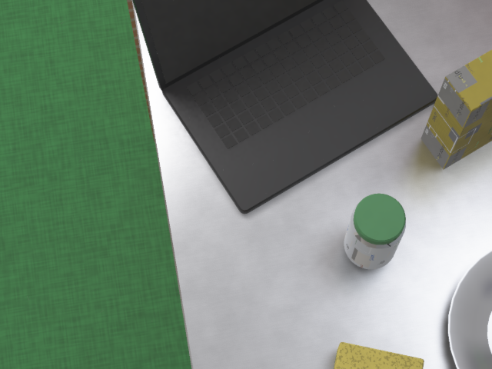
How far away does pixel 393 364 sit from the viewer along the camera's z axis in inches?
54.31

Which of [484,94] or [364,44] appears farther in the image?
[364,44]

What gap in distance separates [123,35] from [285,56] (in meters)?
0.970

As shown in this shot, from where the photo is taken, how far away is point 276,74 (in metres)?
1.550

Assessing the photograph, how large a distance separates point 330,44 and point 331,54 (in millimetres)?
16

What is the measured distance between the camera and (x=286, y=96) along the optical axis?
5.050ft

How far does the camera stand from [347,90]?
1.543 meters

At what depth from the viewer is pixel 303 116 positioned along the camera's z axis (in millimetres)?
1529

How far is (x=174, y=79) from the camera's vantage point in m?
1.539

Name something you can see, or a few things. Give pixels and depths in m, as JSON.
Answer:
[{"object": "jar", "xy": [374, 231], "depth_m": 1.357}]

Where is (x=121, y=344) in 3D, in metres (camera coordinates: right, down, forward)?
(-0.250, 0.323, 2.214)

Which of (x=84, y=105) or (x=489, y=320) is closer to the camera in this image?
(x=489, y=320)

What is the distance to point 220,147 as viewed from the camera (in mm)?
1511

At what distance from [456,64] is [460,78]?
0.771 ft

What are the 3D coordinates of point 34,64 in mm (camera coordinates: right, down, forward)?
(-468, -267, 2433)

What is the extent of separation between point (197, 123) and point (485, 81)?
1.329 ft

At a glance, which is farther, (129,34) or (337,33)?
(129,34)

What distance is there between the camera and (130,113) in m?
2.392
